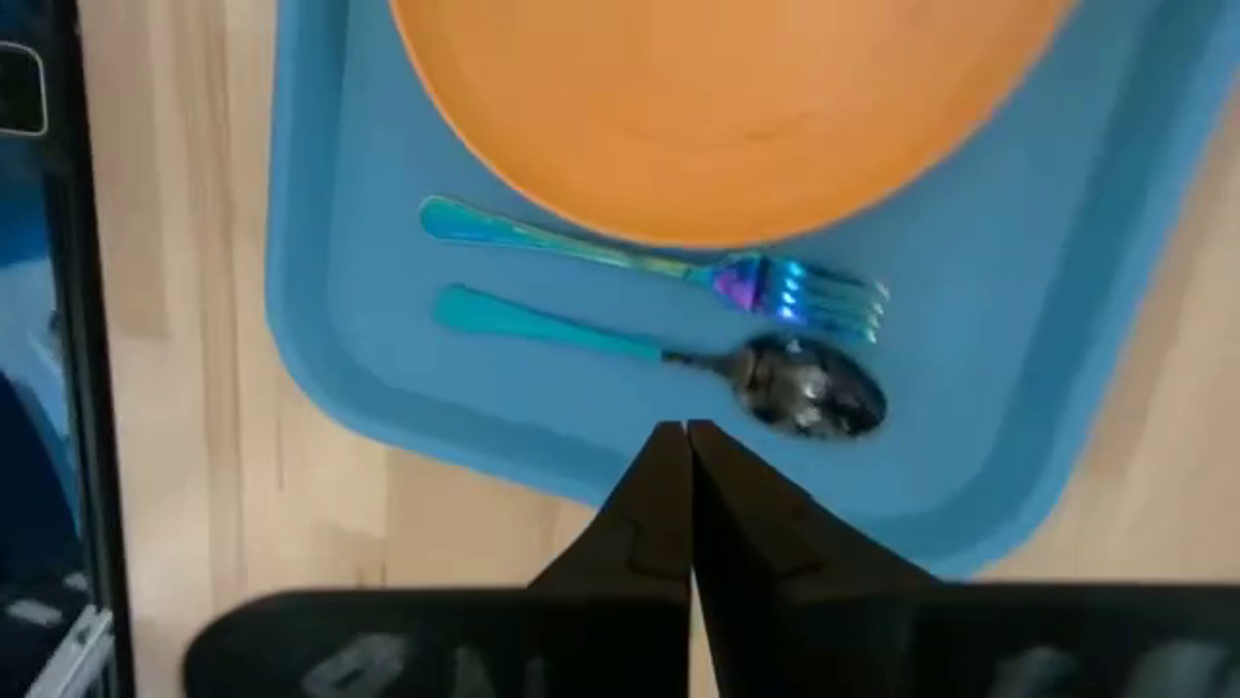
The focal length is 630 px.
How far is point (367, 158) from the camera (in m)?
0.29
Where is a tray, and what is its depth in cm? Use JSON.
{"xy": [1014, 243], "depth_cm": 23.5}
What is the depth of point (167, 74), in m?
0.32
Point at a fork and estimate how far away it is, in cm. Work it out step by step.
Pixel: (816, 297)
Opposite edges: (422, 201), (881, 314)
Size in the image = sqrt((881 - 422)^2 + (314 - 201)^2) = 473 px
Physical size ≈ 20.7 cm
Distance = focal length * physical size / size in the image = 630 * 20.7 / 473 = 27.6 cm
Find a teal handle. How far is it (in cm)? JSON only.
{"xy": [471, 311], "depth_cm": 29.6}
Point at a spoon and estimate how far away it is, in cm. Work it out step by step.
Pixel: (803, 386)
Opposite edges: (441, 296), (885, 407)
Size in the image = sqrt((885 - 441)^2 + (407 - 296)^2) = 458 px
Physical size ≈ 20.2 cm
Distance = focal length * physical size / size in the image = 630 * 20.2 / 458 = 27.8 cm
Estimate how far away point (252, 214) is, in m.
0.32
